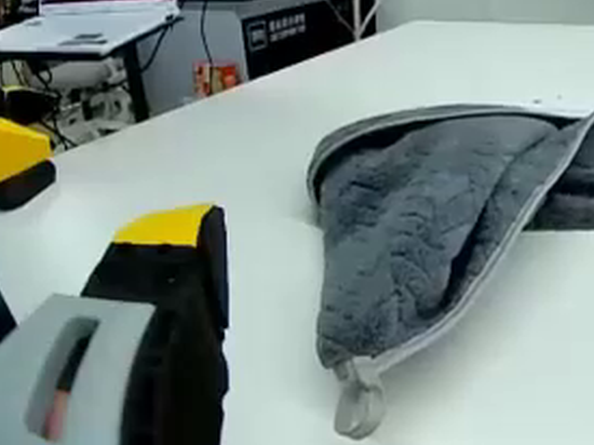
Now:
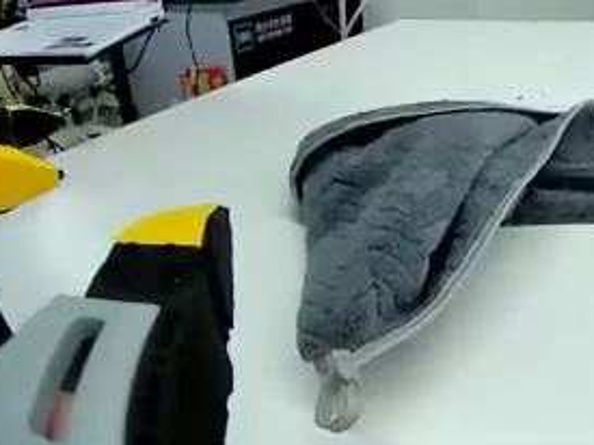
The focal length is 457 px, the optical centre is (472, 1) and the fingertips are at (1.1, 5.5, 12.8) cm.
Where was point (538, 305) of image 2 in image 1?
[557, 311]
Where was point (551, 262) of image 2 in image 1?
[568, 268]
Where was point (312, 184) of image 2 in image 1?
[330, 186]
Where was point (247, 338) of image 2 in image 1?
[263, 342]
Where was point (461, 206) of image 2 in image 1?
[482, 211]
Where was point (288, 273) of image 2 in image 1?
[305, 277]
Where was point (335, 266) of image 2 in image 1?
[355, 271]
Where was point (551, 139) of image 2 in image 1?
[571, 145]
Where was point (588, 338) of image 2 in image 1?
out of view
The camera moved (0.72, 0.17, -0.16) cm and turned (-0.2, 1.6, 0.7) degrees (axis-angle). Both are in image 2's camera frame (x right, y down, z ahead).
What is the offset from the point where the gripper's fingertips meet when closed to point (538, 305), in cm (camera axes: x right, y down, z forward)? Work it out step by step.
In image 1: (557, 311)
Lens distortion: too large to triangulate
Depth by eye ≈ 23.2 cm
Right of the camera ≈ 4.0 cm
Down from the camera ≈ 18.5 cm
From the fingertips = (right, down, depth) − fingertips = (4.0, 18.5, 23.2) − (1.1, 5.5, 12.8) = (2.9, 13.0, 10.4) cm
Between the fingers? no
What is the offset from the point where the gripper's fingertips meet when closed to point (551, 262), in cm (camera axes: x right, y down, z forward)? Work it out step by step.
In image 1: (568, 268)
Lens distortion: too large to triangulate
Depth by eye ≈ 27.4 cm
Right of the camera ≈ 5.4 cm
Down from the camera ≈ 17.9 cm
From the fingertips = (right, down, depth) − fingertips = (5.4, 17.9, 27.4) − (1.1, 5.5, 12.8) = (4.3, 12.4, 14.6) cm
Between the fingers? no
